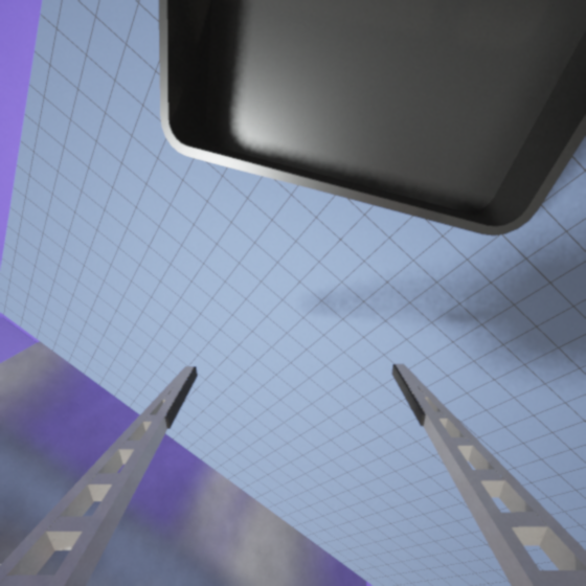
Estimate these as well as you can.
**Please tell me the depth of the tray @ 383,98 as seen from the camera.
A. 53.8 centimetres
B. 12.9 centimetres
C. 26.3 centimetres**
B

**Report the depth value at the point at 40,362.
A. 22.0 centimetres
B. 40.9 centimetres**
B

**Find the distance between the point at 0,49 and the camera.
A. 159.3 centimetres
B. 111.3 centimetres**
B

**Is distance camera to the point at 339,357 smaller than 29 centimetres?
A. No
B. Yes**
B

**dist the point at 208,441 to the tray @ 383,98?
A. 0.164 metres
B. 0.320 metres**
B

